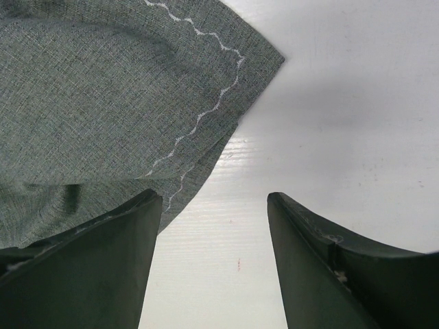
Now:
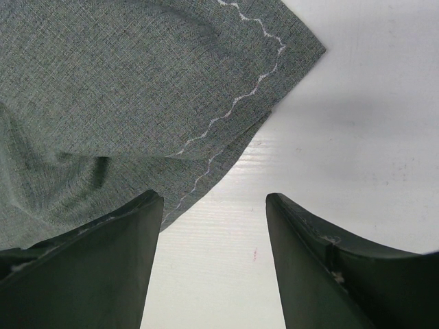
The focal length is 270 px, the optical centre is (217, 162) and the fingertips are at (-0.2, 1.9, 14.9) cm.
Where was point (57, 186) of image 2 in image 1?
[28, 216]
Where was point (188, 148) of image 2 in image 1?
[156, 168]
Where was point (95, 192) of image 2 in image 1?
[69, 218]
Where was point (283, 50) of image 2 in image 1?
[242, 62]
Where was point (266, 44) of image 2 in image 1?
[224, 58]
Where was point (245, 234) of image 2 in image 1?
[227, 246]
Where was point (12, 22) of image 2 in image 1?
out of view
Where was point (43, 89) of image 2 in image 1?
out of view
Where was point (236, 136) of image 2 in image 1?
[205, 151]
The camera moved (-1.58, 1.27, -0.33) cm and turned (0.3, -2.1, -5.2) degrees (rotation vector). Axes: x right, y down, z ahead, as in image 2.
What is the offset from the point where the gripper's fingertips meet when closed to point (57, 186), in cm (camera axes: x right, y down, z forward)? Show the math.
Same point in image 1: (28, 216)
Lens distortion: small
With the camera's turn undone = (28, 216) rotated by (-0.3, 2.1, 5.2) degrees = (38, 200)
Disparity in x = 38 − 57 = -19 px
Pixels from centre = 38 − 217 = -179 px
Depth = (focal length × move right − pixels from centre × move ahead) / disparity = (270 × (-1.58) − (-179) × (-0.33)) / (-19) = (-426.6 − 59.07) / (-19) = -485.67 / (-19) = 25.6 cm
Right of the camera ≈ -15.4 cm
Down from the camera ≈ 2.3 cm
Offset = (right, down, depth) − fingertips = (-15.4, 2.3, 25.6) − (-0.2, 1.9, 14.9) = (-15.2, 0.4, 10.7) cm
If I closed now, would that point be between the fingertips? no
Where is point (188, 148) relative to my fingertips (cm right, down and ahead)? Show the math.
Same point in image 1: (156, 168)
Lens distortion: small
With the camera's turn undone = (156, 168) rotated by (-0.3, 2.1, 5.2) degrees = (166, 164)
Disparity in x = 166 − 188 = -22 px
Pixels from centre = 166 − 217 = -51 px
Depth = (focal length × move right − pixels from centre × move ahead) / disparity = (270 × (-1.58) − (-51) × (-0.33)) / (-22) = (-426.6 − 16.83) / (-22) = -443.43 / (-22) = 20.2 cm
Right of the camera = (x − centre x) × depth / focal length = (188 − 217) × 20.2 / 270 = -2.2 cm
Down from the camera = (y − centre y) × depth / focal length = (148 − 162) × 20.2 / 270 = -1.0 cm
Offset = (right, down, depth) − fingertips = (-2.2, -1.0, 20.2) − (-0.2, 1.9, 14.9) = (-2.0, -2.9, 5.3) cm
If I closed now, would that point be between the fingertips? no
